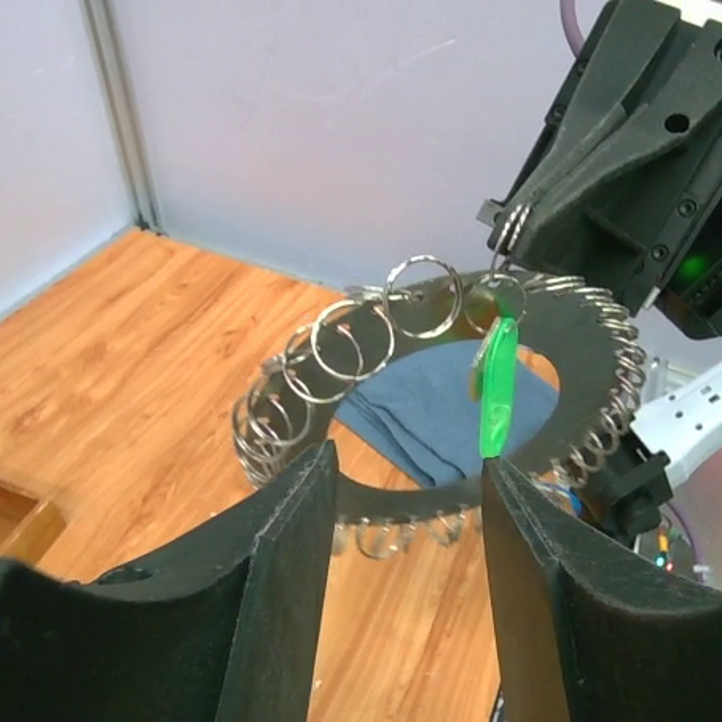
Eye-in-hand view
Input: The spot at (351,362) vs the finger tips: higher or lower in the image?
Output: higher
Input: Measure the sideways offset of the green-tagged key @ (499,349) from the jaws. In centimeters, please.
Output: 2.5 cm to the right
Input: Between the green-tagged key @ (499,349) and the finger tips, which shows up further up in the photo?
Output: the green-tagged key @ (499,349)
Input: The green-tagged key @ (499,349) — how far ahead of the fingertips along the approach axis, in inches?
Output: 1.4 in
